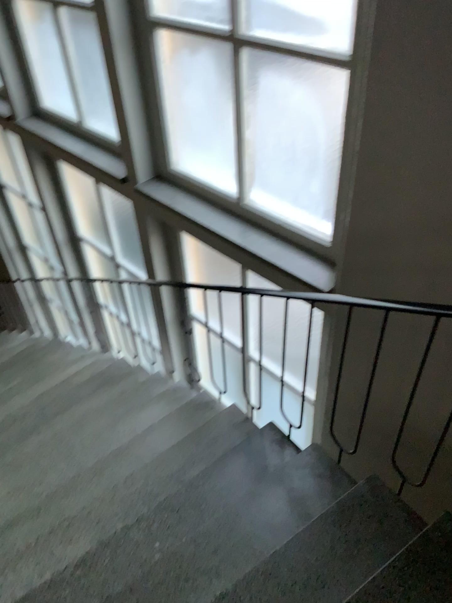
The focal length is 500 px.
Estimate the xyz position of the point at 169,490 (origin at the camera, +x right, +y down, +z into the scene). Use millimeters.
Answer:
(-270, 947, 2441)

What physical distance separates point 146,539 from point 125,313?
116 inches

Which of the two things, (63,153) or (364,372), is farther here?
(63,153)

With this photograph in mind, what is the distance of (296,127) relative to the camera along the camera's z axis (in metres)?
2.26

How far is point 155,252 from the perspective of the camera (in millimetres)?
3576

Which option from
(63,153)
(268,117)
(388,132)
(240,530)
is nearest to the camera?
(388,132)

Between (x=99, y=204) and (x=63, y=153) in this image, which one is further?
(x=99, y=204)

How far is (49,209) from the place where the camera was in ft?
16.1

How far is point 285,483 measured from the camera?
2.21 metres

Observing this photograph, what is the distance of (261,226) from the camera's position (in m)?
2.73

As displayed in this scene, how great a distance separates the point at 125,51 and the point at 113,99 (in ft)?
0.88

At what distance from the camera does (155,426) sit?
122 inches

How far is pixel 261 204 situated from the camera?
2.69m

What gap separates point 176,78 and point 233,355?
1891mm

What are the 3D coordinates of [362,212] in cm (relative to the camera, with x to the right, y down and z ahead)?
(52, -31, 189)

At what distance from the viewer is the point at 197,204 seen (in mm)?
2975

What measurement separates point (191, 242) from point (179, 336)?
0.80 m

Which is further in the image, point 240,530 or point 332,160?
point 332,160

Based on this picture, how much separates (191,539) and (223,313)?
1.78 meters

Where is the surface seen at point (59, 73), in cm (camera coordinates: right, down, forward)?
(-121, -161, 365)

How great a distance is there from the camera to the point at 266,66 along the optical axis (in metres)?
2.21

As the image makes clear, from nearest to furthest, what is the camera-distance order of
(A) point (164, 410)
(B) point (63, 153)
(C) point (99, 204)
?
(A) point (164, 410) < (B) point (63, 153) < (C) point (99, 204)

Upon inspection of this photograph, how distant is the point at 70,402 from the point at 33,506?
1285 millimetres
